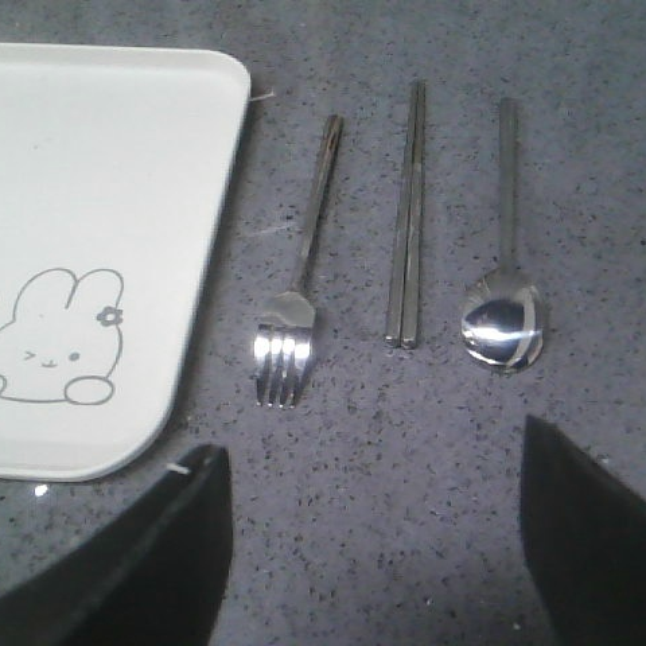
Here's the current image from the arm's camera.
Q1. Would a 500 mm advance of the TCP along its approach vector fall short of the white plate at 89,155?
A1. no

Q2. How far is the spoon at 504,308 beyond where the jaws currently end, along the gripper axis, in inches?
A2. 7.3 in

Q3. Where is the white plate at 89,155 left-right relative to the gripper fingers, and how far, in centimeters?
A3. 15.6 cm left

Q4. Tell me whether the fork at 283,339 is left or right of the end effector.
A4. left

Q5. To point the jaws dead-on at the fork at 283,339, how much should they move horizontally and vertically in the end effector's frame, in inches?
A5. 1.6 in left; 1.8 in down

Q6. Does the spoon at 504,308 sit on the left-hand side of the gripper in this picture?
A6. no

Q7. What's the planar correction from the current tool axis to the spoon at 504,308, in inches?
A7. 2.3 in right; 1.4 in down

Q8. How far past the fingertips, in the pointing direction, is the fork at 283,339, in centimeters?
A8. 17.1 cm

